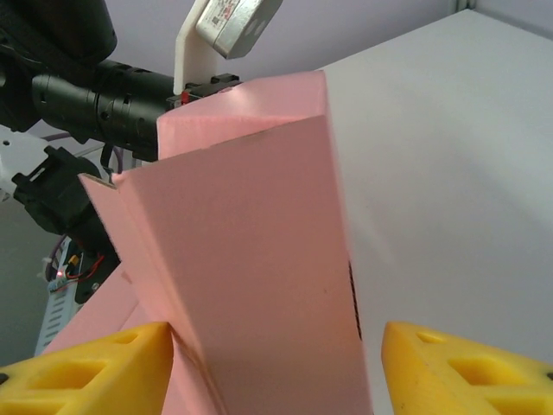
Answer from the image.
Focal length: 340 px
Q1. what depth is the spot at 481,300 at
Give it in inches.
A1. ~11.8 in.

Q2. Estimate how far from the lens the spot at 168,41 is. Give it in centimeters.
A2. ~62.9 cm.

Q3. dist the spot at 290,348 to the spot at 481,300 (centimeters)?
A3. ~27.8 cm.

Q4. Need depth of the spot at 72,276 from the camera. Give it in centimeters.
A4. ~46.2 cm.

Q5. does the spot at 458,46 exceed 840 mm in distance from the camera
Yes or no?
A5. No.

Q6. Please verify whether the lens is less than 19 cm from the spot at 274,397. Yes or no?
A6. Yes.

